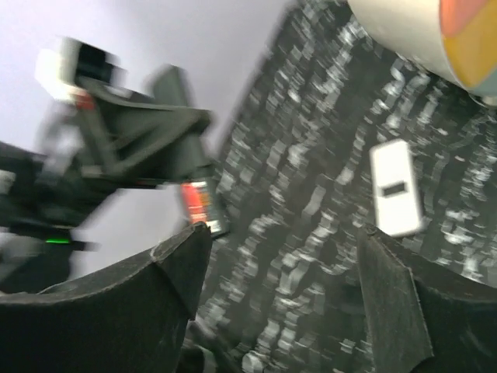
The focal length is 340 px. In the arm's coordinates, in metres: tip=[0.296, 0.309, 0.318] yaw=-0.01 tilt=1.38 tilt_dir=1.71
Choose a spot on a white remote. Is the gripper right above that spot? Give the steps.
White remote: pixel (400, 221)
Spot straight below the gripper: (455, 301)
Error right in the picture ≈ -0.044 m
Error up in the picture ≈ 0.101 m
Picture right, in the arm's axes = (cos(yaw), sin(yaw)) = (cos(-0.01), sin(-0.01)) = (1.000, -0.010)
Picture up, in the arm's axes = (-sin(yaw), cos(yaw)) = (0.010, 1.000)
Move = error right × picture right + error up × picture up = -0.044 × (1.000, -0.010) + 0.101 × (0.010, 1.000) = (-0.043, 0.101) m
Target = tip + move = (0.296, 0.309) + (-0.043, 0.101) = (0.253, 0.410) m
Length of the move = √((-0.043)² + 0.101²) = 0.110 m
Lined up (within 0.02 m)? 0.110 ≥ 0.02, so no
